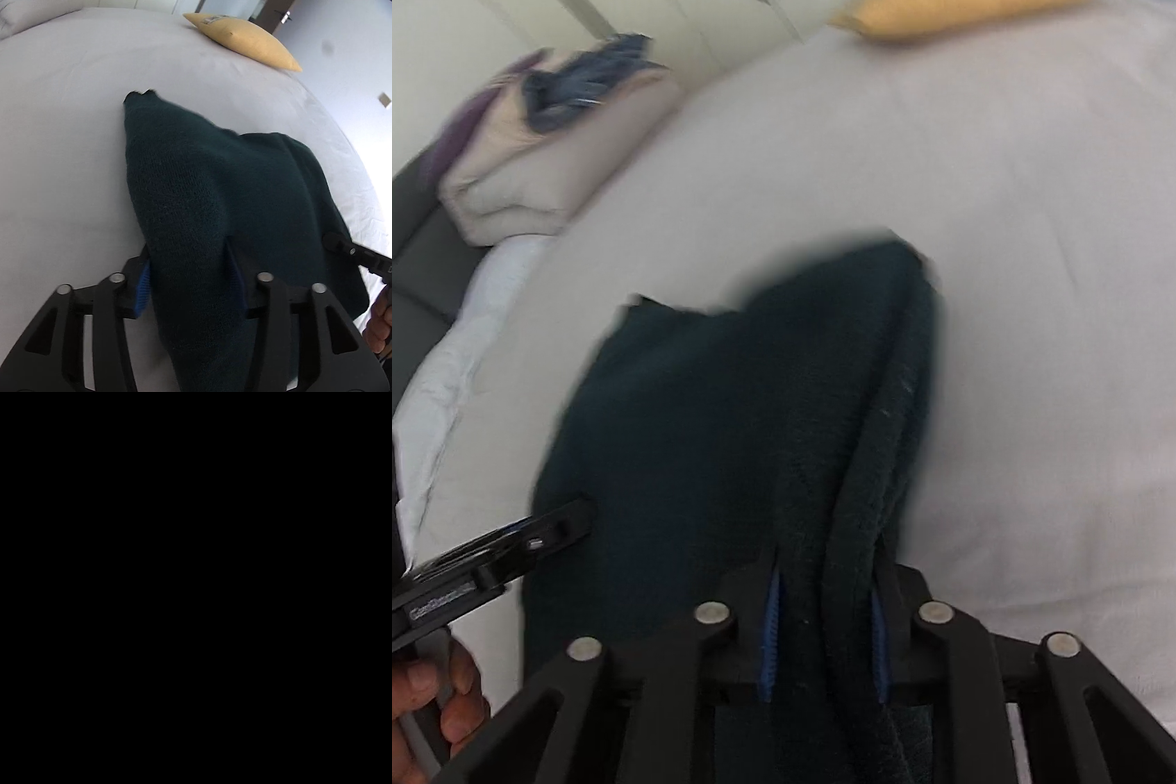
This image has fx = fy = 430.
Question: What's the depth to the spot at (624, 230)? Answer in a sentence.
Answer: I'd estimate 58.2 cm.

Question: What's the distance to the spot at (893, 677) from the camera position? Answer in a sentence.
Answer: Its depth is about 6.0 cm.

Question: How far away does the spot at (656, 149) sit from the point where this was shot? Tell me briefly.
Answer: Around 84.5 cm.

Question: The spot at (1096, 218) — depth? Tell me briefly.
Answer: Approximately 16.5 cm.

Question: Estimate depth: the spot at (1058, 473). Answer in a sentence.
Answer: It's roughly 12.6 cm from the lens.

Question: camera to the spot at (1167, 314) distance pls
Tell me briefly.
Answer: About 12.3 cm.

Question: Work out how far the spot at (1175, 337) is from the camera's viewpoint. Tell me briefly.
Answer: Estimated at 11.7 cm.

